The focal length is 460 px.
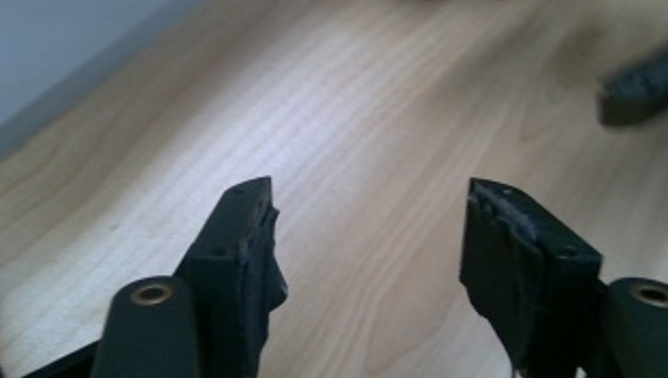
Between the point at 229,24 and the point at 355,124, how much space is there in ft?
0.224

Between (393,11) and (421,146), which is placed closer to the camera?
(421,146)

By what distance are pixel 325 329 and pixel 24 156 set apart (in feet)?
0.379

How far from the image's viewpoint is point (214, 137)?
173 mm

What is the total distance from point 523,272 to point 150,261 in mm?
116

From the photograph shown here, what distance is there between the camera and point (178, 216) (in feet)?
0.514

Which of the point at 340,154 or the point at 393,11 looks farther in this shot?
the point at 393,11

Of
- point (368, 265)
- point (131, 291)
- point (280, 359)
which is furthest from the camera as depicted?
point (368, 265)

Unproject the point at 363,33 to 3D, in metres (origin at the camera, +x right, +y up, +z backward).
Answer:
(0.014, 0.071, -0.215)

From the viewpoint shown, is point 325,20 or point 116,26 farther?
point 325,20

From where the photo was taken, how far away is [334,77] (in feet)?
0.656

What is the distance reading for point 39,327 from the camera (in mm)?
132

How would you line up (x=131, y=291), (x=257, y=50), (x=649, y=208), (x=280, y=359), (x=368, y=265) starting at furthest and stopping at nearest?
(x=649, y=208) → (x=257, y=50) → (x=368, y=265) → (x=280, y=359) → (x=131, y=291)

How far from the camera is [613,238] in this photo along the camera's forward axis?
0.205m

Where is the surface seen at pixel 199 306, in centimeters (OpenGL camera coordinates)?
(-2.1, -1.9, -7.3)

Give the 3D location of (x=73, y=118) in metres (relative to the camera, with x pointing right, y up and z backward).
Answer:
(-0.092, 0.025, -0.161)

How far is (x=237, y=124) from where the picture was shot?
17.8cm

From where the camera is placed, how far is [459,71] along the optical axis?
0.727 ft

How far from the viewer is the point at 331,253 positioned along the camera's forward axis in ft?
0.546

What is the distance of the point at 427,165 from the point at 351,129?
0.035 metres

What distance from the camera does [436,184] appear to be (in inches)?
7.52

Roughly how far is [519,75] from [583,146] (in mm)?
46
